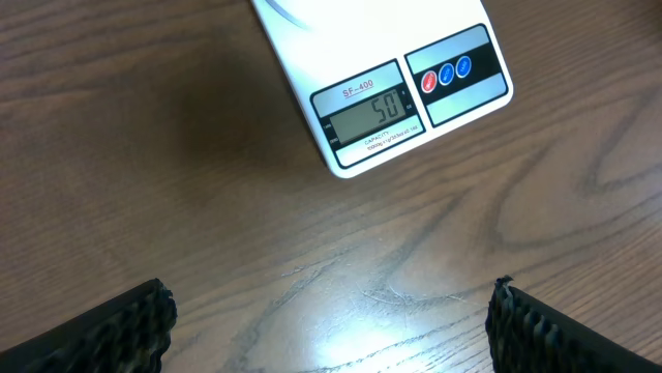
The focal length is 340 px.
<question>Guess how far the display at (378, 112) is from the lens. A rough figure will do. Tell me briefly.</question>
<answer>Its depth is about 9 inches.</answer>
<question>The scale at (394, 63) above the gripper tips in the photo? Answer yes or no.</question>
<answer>Yes.</answer>
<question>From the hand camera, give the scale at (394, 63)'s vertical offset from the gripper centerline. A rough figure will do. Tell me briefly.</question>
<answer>You need 2 inches up.</answer>
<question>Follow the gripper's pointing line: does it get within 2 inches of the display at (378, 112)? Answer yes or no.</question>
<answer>Yes.</answer>
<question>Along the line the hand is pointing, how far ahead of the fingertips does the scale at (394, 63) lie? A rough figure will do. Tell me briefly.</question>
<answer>7 inches ahead.</answer>
